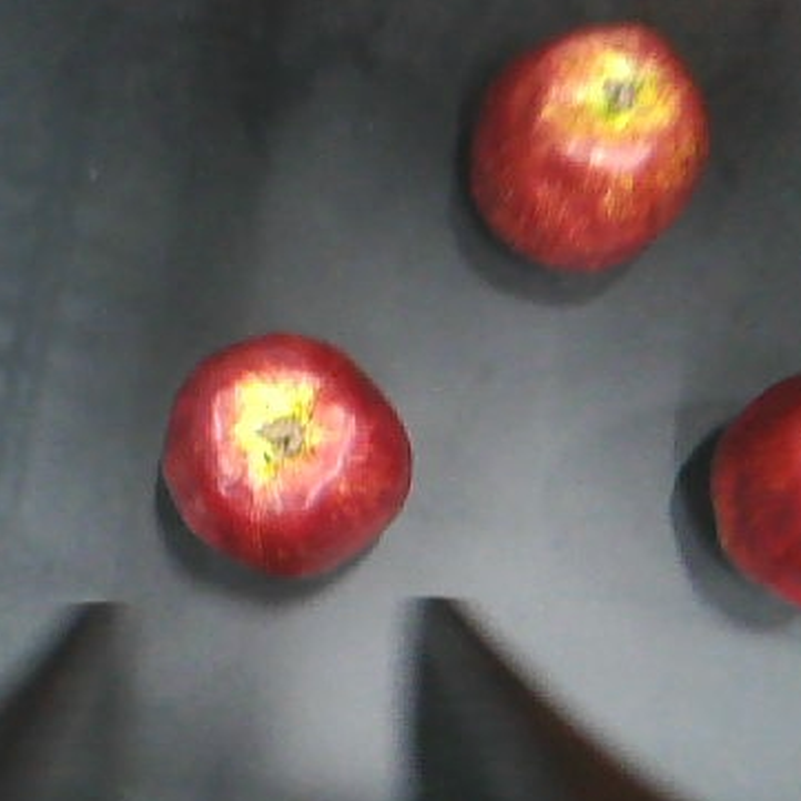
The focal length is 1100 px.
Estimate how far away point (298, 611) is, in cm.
36.8
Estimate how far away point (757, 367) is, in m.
0.379
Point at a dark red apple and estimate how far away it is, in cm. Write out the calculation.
Pixel: (289, 462)
Endpoints: (195, 368), (369, 542)
Span in pixels = √((369 − 195)² + (542 − 368)²) = 246 px
Actual span ≈ 7.2 cm
Distance from the camera = focal length × actual span / span in pixels = 1100 × 7.2 / 246 = 32.2 cm
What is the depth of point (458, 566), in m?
0.369
